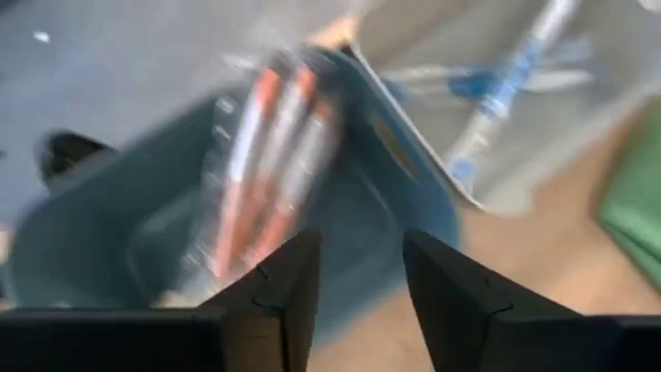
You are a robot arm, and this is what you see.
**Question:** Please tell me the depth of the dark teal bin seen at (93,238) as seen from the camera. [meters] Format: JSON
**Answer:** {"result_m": 0.191}

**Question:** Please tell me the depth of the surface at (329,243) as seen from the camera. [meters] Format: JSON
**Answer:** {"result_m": 0.241}

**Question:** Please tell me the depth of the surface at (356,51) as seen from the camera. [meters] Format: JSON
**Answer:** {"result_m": 0.184}

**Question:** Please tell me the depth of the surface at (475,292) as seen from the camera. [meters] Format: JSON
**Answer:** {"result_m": 0.064}

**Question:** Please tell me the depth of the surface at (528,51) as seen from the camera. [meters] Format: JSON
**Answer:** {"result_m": 0.233}

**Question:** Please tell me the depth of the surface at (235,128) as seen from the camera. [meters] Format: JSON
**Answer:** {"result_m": 0.193}

